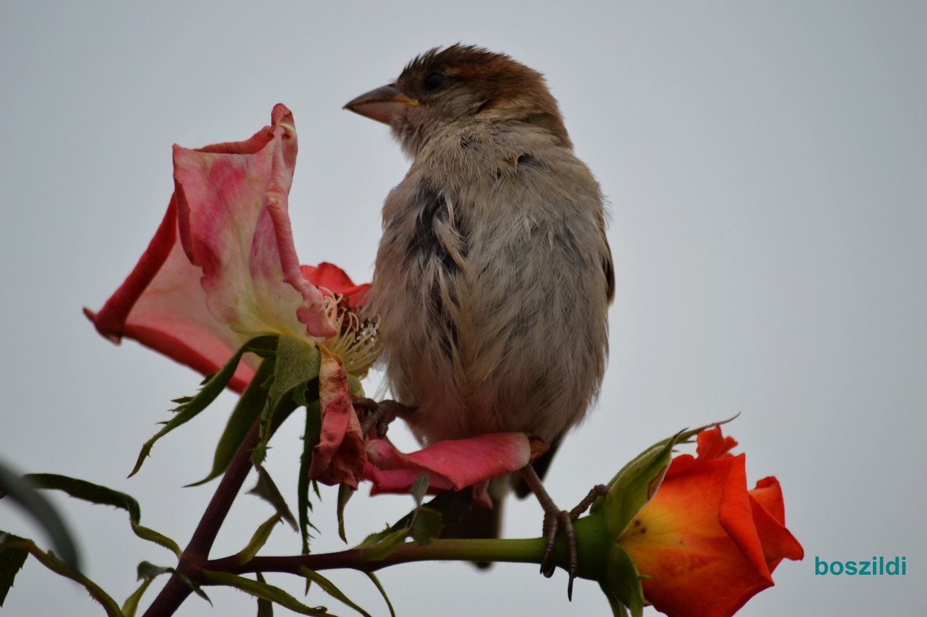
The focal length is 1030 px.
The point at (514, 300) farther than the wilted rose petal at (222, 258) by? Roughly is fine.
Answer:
9 centimetres more distance.
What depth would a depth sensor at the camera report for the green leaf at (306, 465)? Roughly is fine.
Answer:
I'd estimate 24 centimetres.
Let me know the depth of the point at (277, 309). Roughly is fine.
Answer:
25 centimetres, roughly.
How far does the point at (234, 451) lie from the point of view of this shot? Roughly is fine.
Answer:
I'd estimate 25 centimetres.
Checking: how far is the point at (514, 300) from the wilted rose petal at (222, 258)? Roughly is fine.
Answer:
Best guess: 12 centimetres.
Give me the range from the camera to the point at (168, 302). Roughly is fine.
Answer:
27 centimetres or so.
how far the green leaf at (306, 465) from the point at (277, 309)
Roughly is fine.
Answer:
Roughly 4 centimetres.
